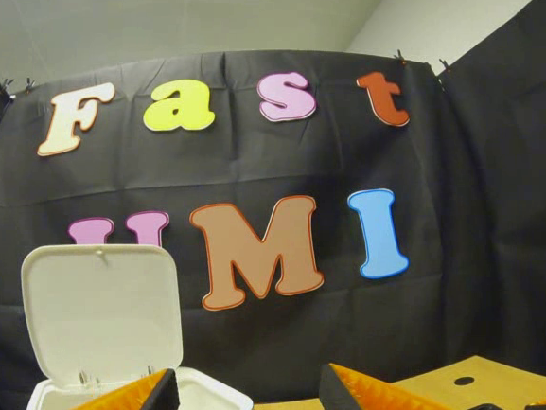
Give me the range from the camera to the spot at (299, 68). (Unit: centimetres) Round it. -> Around 96 centimetres.
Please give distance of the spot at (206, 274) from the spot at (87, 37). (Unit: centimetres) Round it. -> Around 217 centimetres.
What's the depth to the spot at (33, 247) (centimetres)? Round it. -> The spot at (33, 247) sits about 66 centimetres away.
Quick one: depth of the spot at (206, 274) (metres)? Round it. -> Its depth is about 0.71 metres.
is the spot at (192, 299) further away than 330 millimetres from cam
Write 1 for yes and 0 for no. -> 1
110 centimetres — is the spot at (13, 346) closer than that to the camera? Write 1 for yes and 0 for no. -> 1
